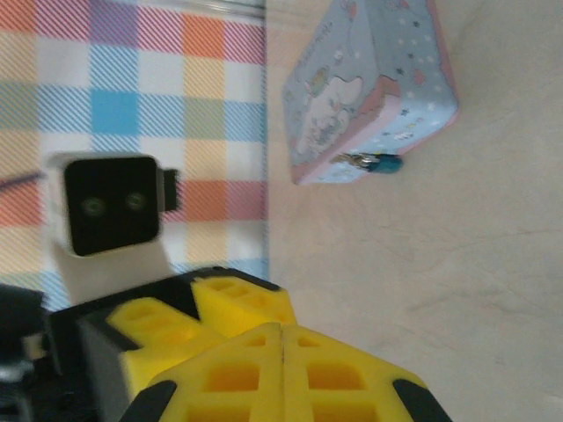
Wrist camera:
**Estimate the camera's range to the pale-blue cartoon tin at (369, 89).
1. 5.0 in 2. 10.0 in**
2.

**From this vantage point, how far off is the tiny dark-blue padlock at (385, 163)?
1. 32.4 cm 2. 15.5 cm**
1.

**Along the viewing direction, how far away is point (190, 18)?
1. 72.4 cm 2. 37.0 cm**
1.

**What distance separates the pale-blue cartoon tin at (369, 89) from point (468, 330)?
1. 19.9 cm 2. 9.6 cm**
1.

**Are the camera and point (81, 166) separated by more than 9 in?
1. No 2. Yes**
1.

